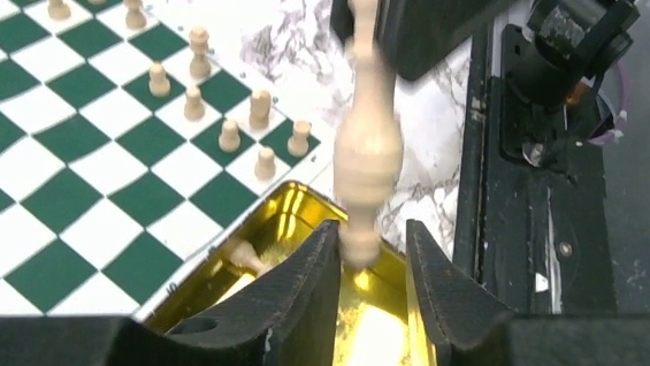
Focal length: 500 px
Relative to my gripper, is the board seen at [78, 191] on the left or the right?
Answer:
Left
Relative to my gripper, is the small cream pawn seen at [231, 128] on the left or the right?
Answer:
Left
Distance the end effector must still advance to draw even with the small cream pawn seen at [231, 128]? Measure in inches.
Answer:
7.3 inches
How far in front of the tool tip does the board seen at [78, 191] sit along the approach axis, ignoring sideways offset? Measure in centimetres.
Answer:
12.7 centimetres
